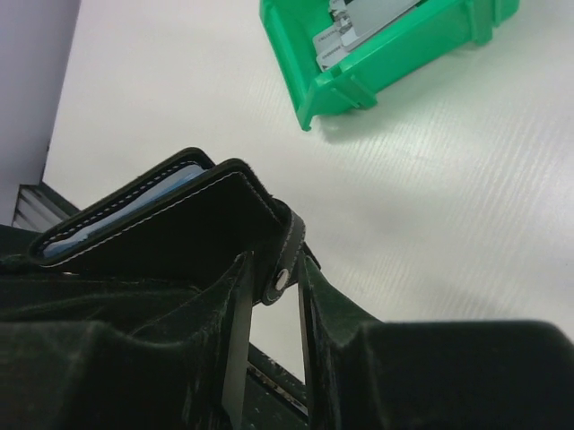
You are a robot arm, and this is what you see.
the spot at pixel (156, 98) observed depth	429 mm
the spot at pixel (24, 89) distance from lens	552 mm
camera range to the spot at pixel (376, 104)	290 mm
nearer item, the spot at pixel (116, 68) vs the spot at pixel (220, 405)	the spot at pixel (220, 405)
